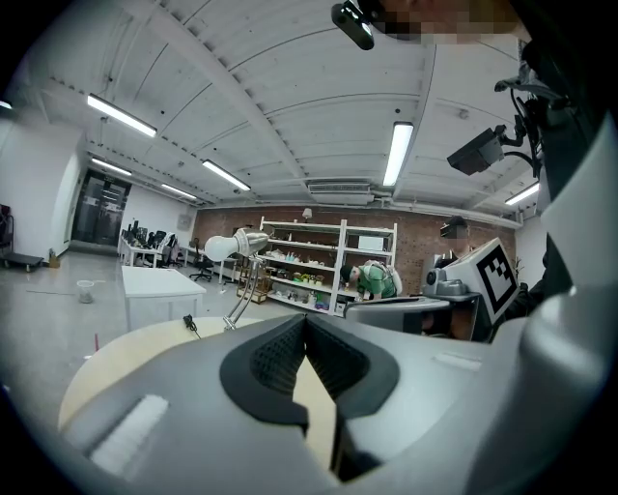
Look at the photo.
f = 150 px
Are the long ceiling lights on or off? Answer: They are on.
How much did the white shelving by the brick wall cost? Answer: Can't tell from the photo.
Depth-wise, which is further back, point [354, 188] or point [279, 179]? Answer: point [279, 179]
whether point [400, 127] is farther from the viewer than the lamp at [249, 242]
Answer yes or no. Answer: Yes.
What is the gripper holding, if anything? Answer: The gripper doesn't appear to be holding anything.
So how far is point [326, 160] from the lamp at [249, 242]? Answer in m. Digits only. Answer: 2.69
